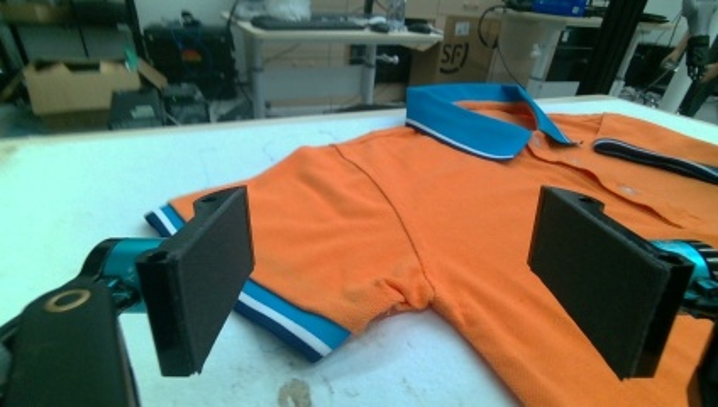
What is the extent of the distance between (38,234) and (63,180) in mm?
65

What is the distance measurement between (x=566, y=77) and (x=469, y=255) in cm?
312.9

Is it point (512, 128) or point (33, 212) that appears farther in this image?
point (512, 128)

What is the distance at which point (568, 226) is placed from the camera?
8.8cm

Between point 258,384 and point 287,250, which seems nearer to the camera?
point 258,384

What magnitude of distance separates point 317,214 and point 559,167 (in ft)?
0.734

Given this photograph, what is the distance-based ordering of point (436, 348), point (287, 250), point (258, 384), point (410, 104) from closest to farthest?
point (258, 384), point (436, 348), point (287, 250), point (410, 104)

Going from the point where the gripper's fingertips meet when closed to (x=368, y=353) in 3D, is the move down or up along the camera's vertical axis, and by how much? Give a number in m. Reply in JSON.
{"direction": "down", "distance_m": 0.055}

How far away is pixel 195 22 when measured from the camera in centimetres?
242.6

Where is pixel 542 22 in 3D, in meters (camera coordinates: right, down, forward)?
(1.158, -1.139, 2.302)

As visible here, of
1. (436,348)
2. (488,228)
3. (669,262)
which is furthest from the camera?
(488,228)

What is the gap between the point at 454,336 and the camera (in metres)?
0.165

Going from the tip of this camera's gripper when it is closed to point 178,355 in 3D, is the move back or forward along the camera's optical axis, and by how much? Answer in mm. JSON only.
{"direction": "back", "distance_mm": 46}

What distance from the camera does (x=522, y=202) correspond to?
0.274 meters

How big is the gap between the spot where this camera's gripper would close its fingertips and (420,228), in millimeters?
126

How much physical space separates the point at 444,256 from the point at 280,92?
173.3 centimetres

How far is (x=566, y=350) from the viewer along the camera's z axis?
16.2cm

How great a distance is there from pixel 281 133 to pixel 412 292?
235mm

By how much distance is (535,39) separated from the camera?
7.830ft

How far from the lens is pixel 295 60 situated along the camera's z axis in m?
2.142

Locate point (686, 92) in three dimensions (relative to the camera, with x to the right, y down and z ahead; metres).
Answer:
(1.634, -0.554, 1.821)

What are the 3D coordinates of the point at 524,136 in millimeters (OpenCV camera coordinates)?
(156, -63, 346)

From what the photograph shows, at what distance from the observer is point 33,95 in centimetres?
173.2

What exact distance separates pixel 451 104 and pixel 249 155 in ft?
0.679

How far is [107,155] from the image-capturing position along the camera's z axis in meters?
0.288

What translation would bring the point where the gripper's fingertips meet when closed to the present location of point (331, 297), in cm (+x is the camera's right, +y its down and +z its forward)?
(-2.3, 3.7, 6.1)

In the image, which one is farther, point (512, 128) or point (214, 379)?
point (512, 128)
